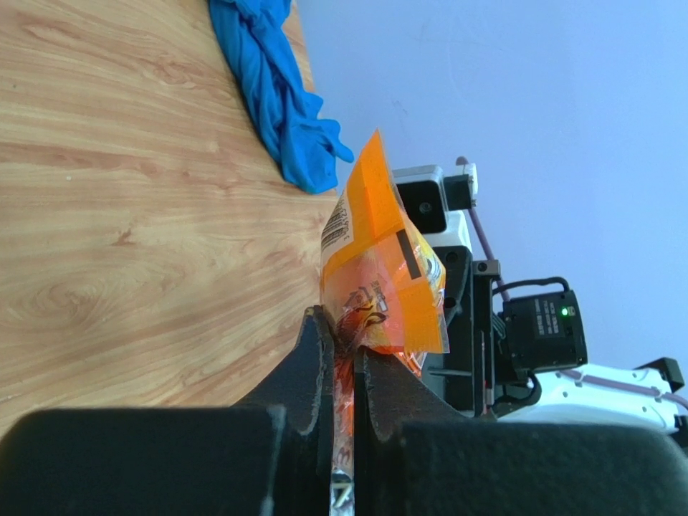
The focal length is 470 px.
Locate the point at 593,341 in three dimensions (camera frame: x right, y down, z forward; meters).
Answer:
(0.427, 0.143, 0.786)

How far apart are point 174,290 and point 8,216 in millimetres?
146

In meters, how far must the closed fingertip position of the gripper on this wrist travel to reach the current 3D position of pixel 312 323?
0.02

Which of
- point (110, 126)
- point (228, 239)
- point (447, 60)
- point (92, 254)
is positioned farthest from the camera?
point (447, 60)

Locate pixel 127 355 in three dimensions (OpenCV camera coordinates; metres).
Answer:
(-0.163, 0.074, 0.350)

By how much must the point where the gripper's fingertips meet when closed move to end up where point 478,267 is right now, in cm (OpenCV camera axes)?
(8.4, -1.4, 14.2)

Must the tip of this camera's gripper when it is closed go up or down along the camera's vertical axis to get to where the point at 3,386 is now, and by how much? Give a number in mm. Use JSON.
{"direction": "down", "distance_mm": 54}

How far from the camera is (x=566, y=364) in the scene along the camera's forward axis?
32.6cm

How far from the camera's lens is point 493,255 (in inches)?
32.24

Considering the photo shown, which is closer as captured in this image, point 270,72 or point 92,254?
point 92,254

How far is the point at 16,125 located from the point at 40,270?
97 millimetres

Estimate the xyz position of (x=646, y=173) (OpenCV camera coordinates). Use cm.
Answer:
(48.0, -13.5, 72.8)

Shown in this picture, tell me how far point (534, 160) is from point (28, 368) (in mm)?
754

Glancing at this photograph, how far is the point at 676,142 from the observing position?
70.9 cm

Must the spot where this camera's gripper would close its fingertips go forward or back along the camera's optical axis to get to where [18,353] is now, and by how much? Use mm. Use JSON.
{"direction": "forward", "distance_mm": 129}

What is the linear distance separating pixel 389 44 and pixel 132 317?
0.69m

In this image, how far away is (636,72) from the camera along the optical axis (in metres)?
0.72

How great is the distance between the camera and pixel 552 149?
0.77 metres

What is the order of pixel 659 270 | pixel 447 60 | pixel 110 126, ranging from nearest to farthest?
pixel 110 126 → pixel 659 270 → pixel 447 60

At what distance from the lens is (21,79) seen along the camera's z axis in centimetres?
31.3

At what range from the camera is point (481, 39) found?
2.585ft

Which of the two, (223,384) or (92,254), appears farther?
(223,384)

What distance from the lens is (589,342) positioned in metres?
0.79

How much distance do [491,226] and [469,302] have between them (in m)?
0.58

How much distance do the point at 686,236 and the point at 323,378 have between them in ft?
2.73

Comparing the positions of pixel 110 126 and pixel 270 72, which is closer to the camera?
pixel 110 126

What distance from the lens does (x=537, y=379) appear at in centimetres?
39.4
